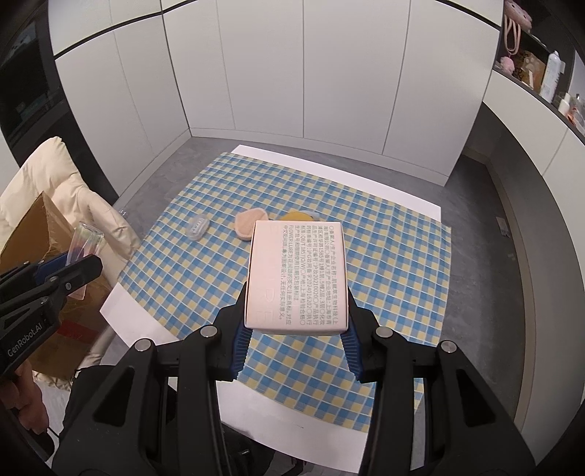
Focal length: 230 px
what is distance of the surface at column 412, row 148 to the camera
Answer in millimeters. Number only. 1048
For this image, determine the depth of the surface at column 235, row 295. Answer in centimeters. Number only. 33.4
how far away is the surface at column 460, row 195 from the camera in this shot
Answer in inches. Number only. 43.4
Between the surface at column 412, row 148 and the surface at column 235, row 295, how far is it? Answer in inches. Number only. 45.9
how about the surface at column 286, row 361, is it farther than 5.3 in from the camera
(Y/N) Y
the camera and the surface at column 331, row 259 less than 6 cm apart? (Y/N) N
